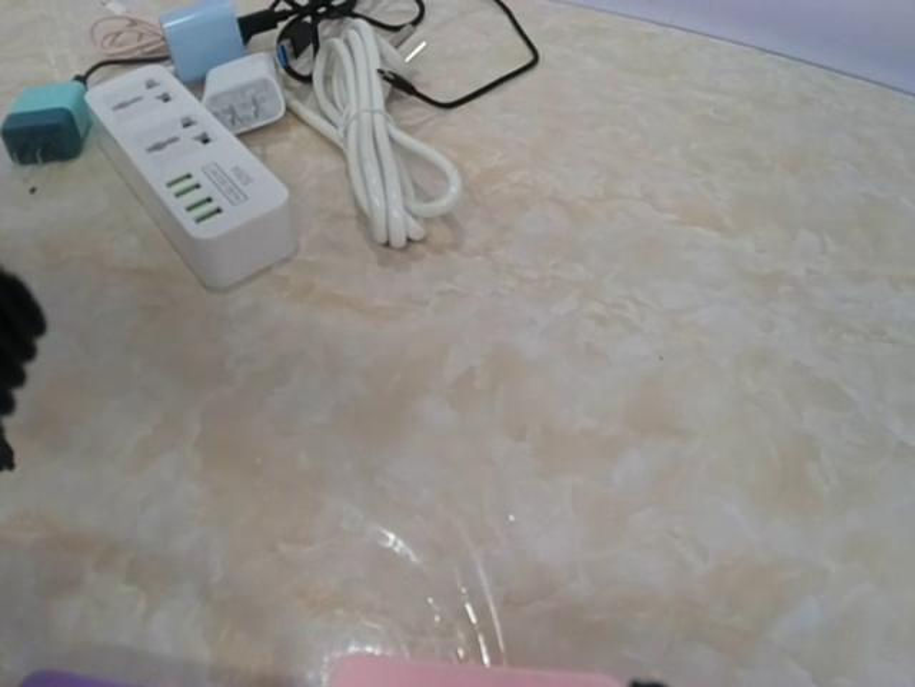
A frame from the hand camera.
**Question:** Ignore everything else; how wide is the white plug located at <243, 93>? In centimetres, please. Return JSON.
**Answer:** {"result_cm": 4.0}

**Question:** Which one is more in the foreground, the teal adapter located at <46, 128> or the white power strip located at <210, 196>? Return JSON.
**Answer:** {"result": "white power strip"}

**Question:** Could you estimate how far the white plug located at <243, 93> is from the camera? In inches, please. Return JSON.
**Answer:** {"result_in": 14.3}

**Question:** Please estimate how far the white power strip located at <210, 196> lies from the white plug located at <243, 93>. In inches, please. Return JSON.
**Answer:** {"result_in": 3.3}

